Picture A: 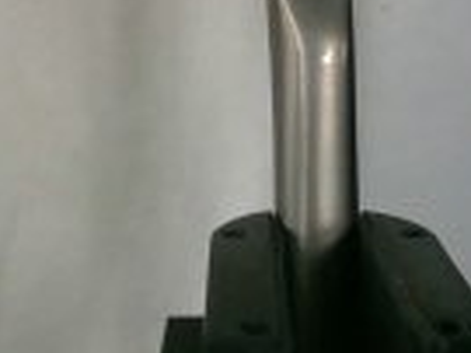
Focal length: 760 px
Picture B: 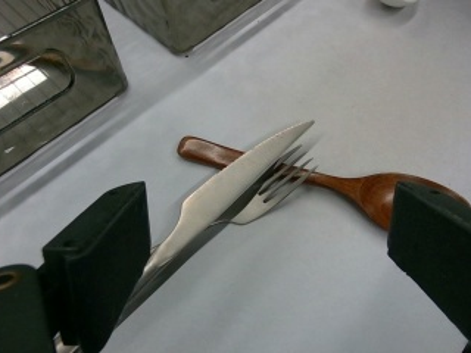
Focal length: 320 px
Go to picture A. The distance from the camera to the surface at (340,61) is 9 centimeters.
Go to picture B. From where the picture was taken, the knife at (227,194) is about 19 centimeters away.
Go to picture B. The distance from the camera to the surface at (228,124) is 23 centimeters.
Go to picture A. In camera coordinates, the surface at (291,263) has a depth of 9 centimeters.
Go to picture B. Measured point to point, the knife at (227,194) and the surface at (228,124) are 6 centimeters apart.
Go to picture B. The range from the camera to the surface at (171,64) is 25 centimeters.
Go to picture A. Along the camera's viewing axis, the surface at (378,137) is 15 centimeters out.
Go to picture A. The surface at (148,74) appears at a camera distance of 15 centimeters.
